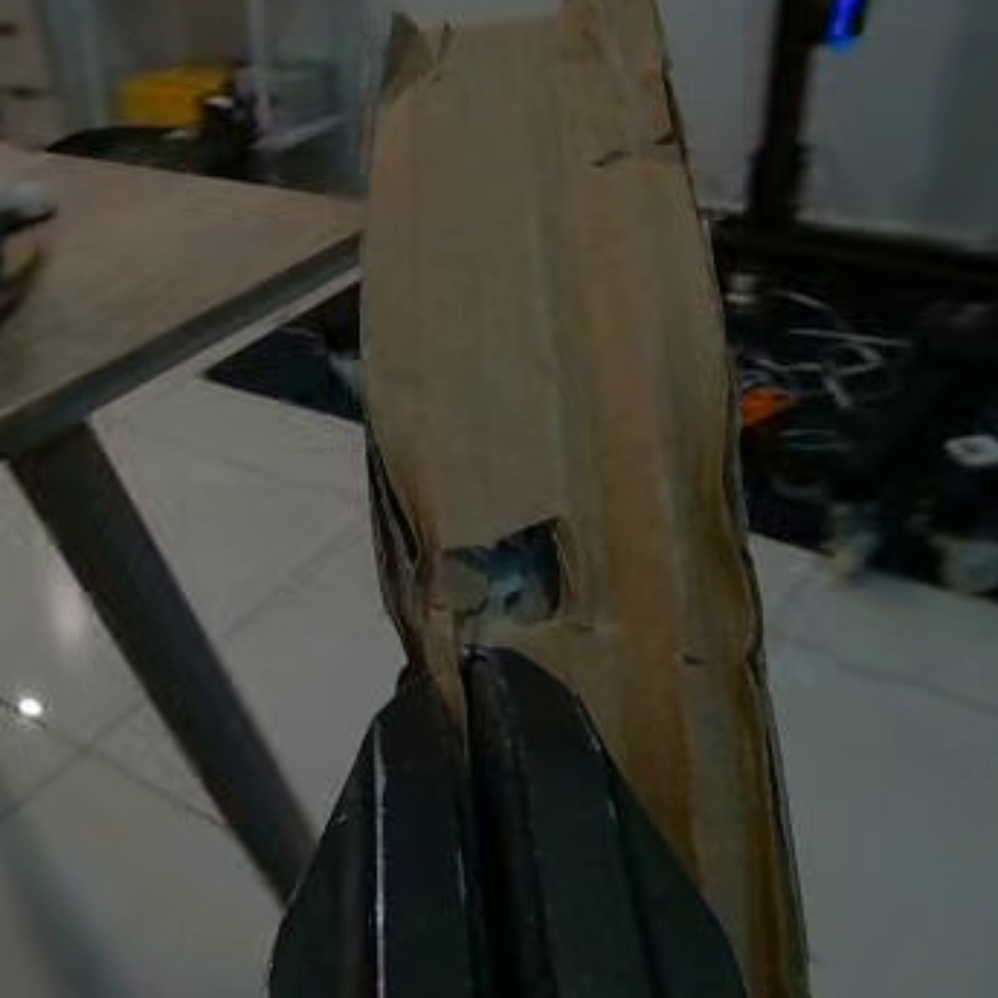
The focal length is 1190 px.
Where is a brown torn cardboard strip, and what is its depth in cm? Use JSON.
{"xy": [549, 378], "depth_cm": 13.6}
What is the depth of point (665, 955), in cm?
7.3
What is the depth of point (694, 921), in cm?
7.6
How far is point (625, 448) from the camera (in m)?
0.131
